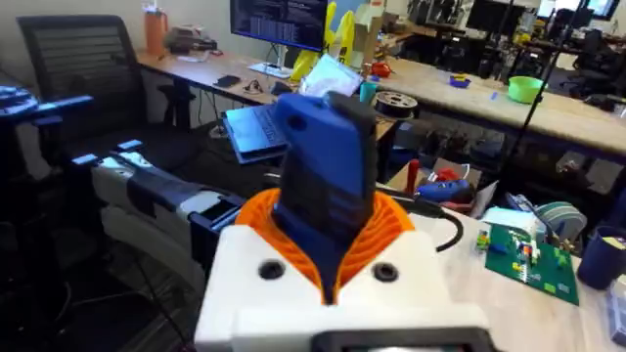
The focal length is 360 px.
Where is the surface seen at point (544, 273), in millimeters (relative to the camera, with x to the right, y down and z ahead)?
(437, 198, 688)

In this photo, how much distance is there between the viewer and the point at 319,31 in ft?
5.971

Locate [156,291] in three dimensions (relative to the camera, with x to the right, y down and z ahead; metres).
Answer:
(-0.707, 0.536, 1.577)

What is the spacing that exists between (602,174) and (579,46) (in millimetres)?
4867

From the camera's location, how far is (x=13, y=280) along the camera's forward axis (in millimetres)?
1478

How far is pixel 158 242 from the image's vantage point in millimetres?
447

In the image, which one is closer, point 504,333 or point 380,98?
point 504,333

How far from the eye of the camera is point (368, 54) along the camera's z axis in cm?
231.1

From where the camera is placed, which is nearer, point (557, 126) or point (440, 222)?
point (440, 222)

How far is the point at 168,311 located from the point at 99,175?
4.075 ft

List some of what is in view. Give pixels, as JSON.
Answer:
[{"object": "screwdriver", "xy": [326, 171]}]

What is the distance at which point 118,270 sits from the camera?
1652 mm

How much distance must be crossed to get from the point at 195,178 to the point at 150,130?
573mm

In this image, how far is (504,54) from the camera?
4.678 meters

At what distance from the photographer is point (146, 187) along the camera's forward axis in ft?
1.409

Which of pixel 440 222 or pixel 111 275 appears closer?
pixel 440 222

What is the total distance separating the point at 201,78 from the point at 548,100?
2175 mm

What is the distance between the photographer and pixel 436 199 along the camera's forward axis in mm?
979
